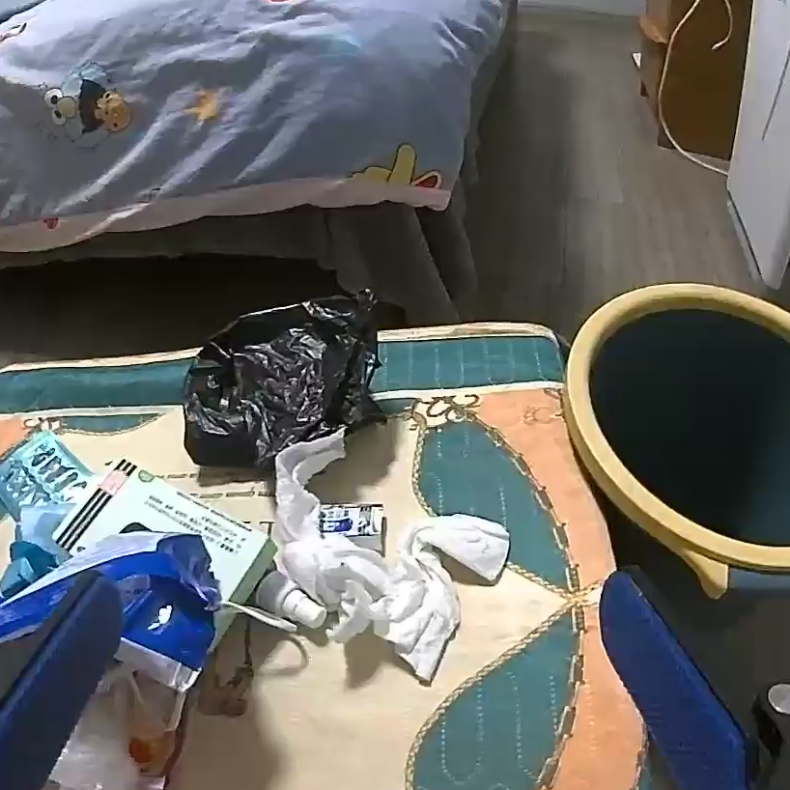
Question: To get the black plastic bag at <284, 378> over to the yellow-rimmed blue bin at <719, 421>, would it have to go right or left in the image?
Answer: right

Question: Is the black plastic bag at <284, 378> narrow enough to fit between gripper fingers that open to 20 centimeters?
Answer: yes

